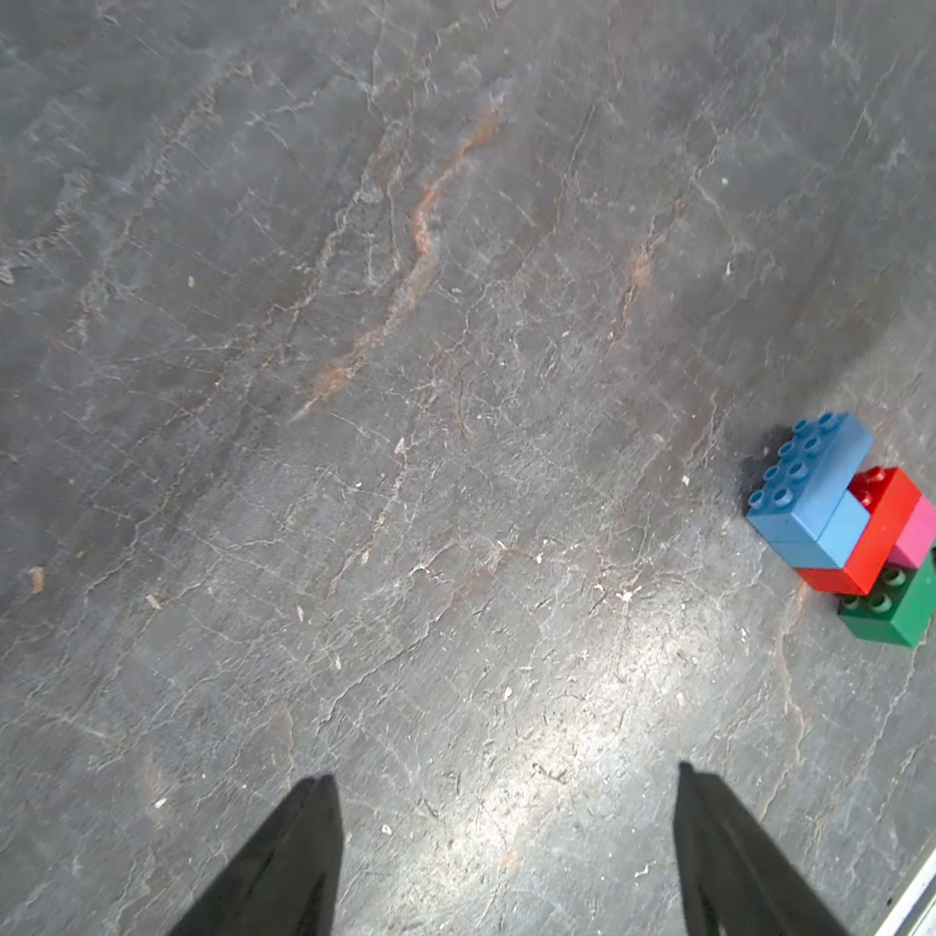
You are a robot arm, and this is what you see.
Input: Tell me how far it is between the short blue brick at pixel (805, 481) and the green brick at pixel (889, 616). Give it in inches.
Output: Best guess: 3.1 inches.
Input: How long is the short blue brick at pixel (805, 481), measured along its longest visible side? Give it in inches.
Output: 2.8 inches end to end.
